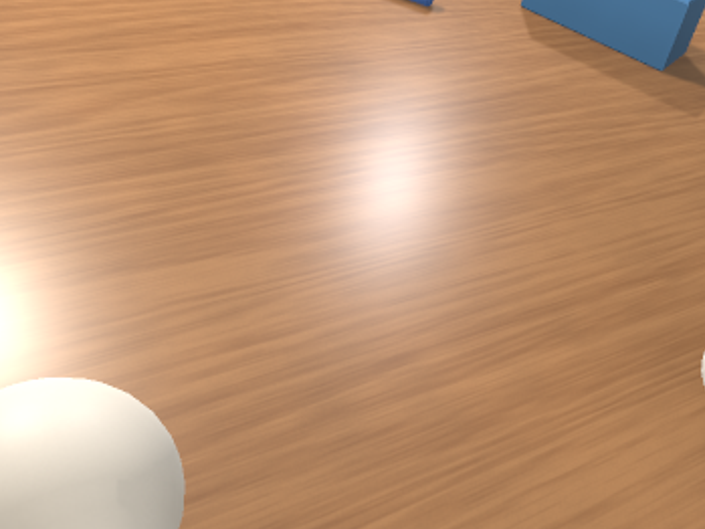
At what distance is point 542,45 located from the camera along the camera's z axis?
405 millimetres

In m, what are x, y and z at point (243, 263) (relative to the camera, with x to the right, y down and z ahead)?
(-0.036, -0.001, 0.257)

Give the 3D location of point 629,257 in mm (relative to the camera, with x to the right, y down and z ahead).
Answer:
(108, -3, 278)

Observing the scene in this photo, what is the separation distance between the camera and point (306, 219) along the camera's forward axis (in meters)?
0.277

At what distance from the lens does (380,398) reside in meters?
0.221

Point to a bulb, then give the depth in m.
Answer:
(69,525), 0.140 m

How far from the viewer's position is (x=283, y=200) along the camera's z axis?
0.930 ft

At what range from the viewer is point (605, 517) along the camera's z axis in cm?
19.7

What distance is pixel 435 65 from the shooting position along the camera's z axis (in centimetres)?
37.3

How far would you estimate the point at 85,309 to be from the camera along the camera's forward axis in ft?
0.778

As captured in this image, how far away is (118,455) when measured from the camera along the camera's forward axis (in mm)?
150
